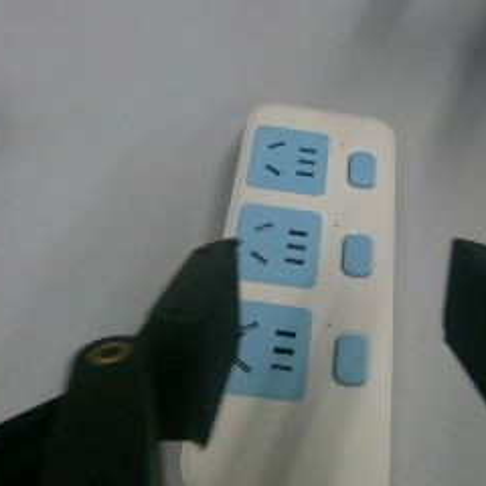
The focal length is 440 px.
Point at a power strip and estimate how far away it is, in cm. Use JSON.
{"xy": [302, 424], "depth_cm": 15.3}
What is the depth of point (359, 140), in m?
0.204
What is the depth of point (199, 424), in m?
0.073
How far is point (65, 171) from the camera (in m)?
0.219
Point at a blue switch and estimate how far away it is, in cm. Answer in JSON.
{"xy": [353, 349], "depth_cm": 16.4}
